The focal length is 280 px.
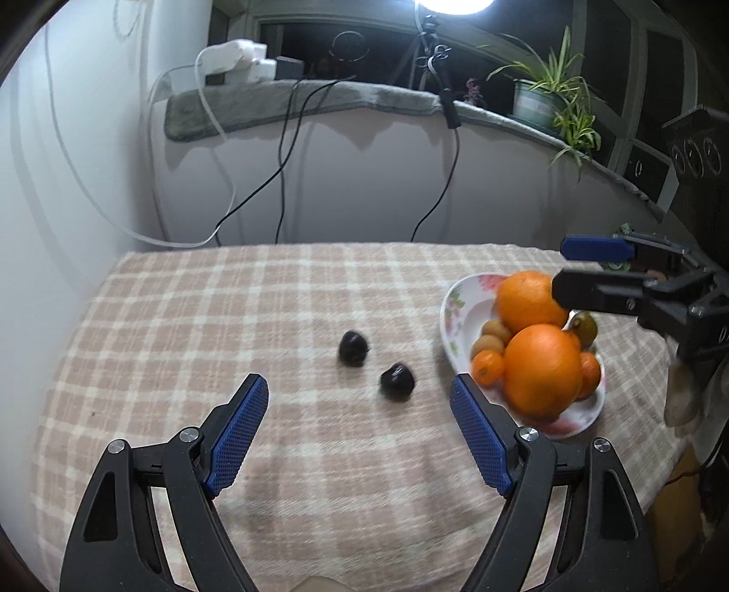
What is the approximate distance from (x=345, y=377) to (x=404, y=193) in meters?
0.374

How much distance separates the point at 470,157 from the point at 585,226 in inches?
18.23

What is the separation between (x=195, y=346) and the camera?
0.665 ft

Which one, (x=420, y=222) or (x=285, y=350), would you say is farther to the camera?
(x=420, y=222)

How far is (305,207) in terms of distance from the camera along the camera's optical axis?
0.458 m

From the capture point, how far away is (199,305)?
0.235 m

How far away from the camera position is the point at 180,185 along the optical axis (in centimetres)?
37.4

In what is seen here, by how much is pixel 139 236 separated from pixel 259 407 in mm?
418

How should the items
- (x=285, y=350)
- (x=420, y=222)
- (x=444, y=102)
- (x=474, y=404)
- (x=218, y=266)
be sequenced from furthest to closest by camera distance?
1. (x=420, y=222)
2. (x=444, y=102)
3. (x=218, y=266)
4. (x=285, y=350)
5. (x=474, y=404)

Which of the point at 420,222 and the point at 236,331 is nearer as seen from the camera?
the point at 236,331

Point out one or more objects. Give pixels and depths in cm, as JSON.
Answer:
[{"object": "plate", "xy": [455, 309], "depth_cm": 22.9}, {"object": "checked cloth", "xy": [227, 319], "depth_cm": 22.8}]

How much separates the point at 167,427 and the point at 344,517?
0.132 m

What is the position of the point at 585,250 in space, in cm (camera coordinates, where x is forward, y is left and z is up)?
(15.0, -16.2, 3.8)

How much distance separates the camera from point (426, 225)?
52.0cm

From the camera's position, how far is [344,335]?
211 millimetres

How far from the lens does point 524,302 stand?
0.201m

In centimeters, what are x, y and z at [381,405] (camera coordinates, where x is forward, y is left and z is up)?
(18.9, -1.6, -7.3)

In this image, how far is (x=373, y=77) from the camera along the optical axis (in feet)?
1.324
